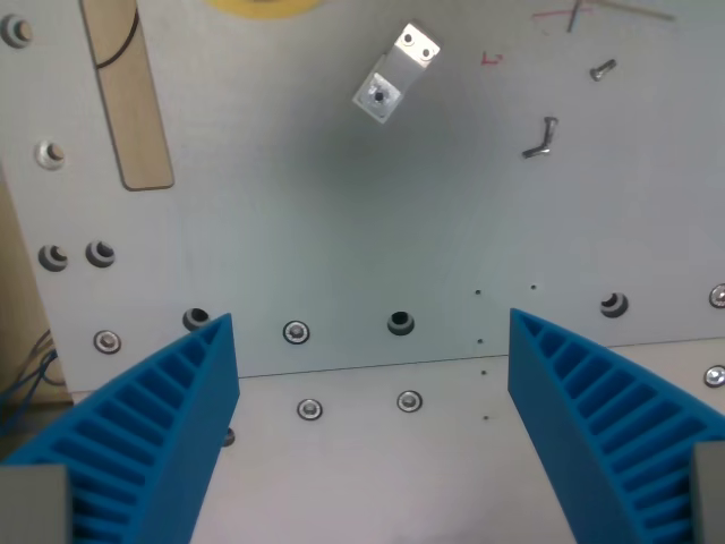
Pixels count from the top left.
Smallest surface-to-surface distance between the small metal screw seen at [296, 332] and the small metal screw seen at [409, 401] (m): 0.08
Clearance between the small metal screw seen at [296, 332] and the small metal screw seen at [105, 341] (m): 0.11
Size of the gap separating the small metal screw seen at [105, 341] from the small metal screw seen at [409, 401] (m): 0.19
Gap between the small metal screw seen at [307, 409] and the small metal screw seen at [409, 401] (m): 0.05
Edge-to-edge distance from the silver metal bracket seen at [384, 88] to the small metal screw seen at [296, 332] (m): 0.14
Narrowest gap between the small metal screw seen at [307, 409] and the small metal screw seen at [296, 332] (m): 0.04
